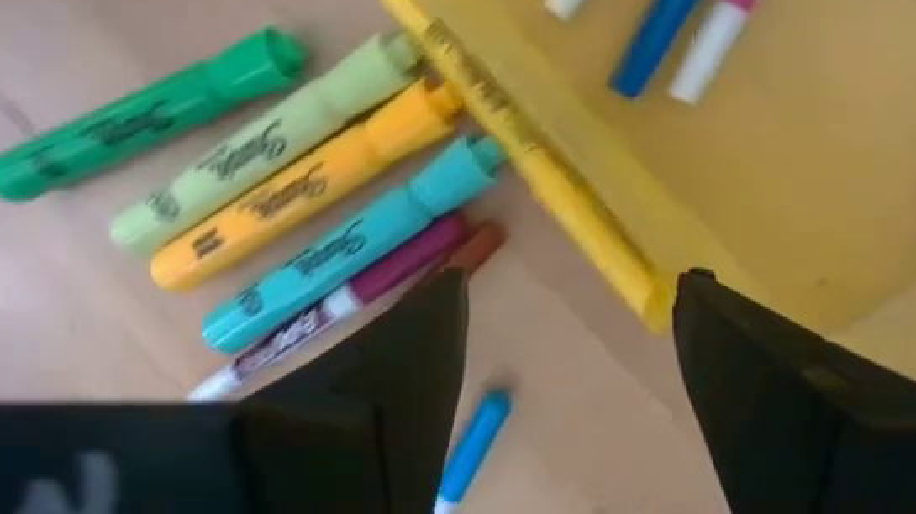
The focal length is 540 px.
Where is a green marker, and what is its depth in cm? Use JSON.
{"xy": [147, 111], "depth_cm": 17.4}
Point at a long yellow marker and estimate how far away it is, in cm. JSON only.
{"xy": [525, 162], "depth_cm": 17.4}
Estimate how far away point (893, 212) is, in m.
0.17
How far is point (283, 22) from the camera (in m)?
0.18
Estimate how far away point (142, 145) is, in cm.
18.2
